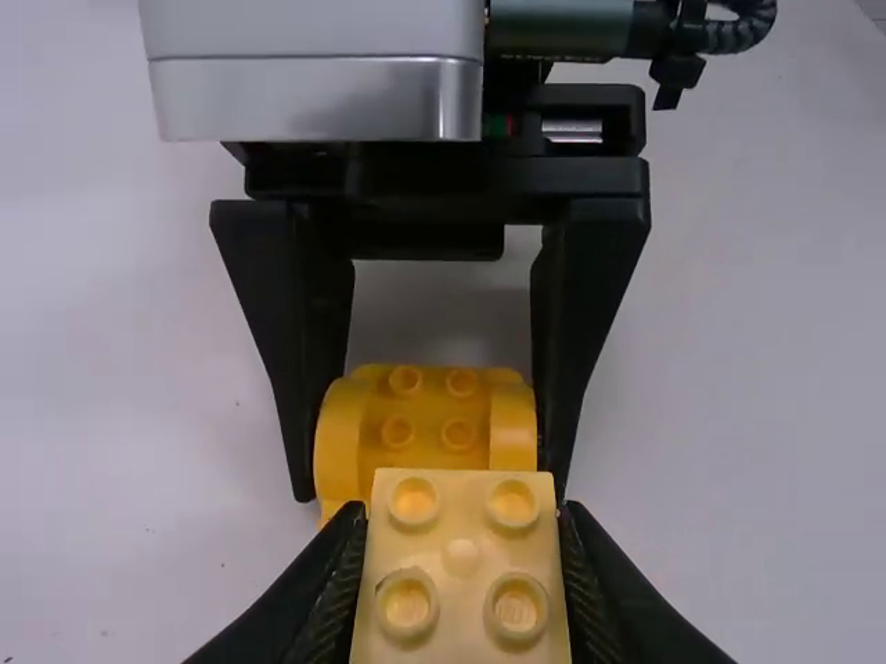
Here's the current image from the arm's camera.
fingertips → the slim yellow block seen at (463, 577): 0.008 m.
